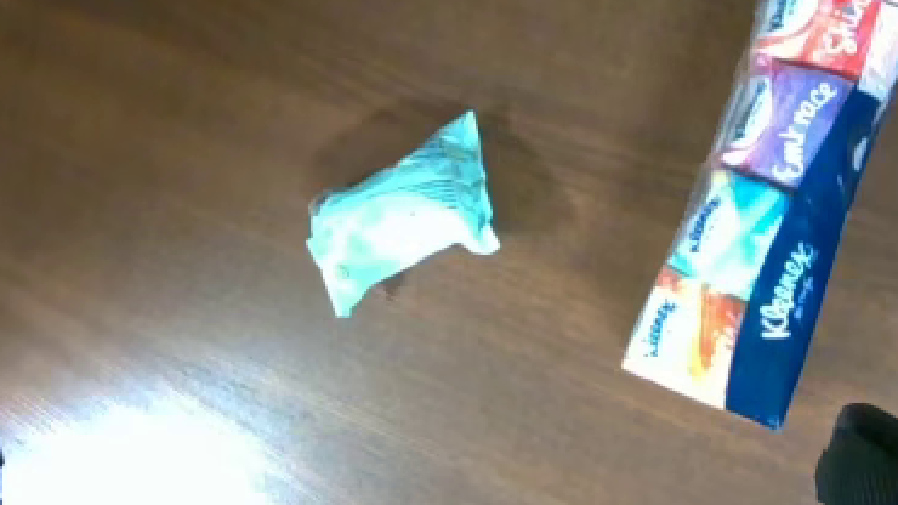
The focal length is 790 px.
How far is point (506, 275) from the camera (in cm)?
44.8
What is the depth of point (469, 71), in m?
0.47
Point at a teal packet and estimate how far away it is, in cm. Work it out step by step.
Position in the image: (416, 210)
Endpoints: (315, 255), (484, 181)
Span in the image = sqrt((484 - 315)**2 + (255 - 181)**2) = 184 px
True span ~ 10.5 cm
Distance from the camera = focal length * true span / span in the image = 790 * 10.5 / 184 = 45.1 cm
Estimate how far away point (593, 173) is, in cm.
43.9
